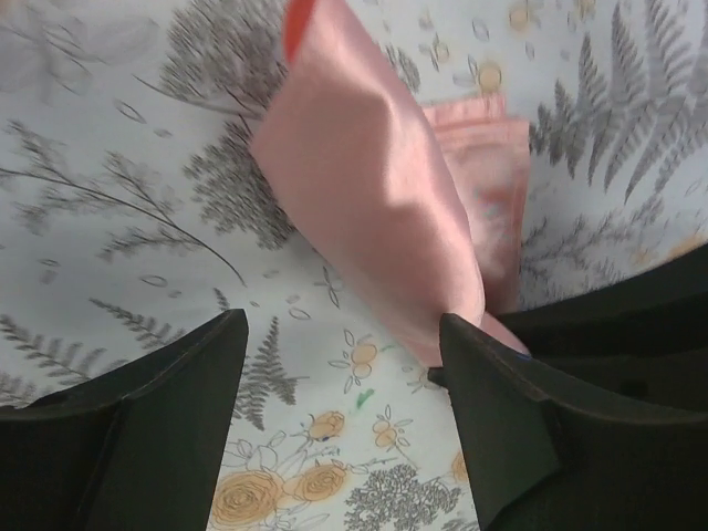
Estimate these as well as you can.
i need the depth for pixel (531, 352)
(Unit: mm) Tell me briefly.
The camera sees pixel (531, 352) at a depth of 191 mm.

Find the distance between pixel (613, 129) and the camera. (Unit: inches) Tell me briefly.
The estimated depth of pixel (613, 129) from the camera is 8.1 in.

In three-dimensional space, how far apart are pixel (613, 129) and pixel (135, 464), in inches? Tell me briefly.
The distance from pixel (613, 129) to pixel (135, 464) is 9.2 in.

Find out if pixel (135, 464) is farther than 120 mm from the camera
no

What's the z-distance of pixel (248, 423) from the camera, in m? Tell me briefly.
Pixel (248, 423) appears at a camera distance of 0.202 m.

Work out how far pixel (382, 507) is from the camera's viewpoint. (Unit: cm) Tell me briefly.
The camera is separated from pixel (382, 507) by 26.1 cm.

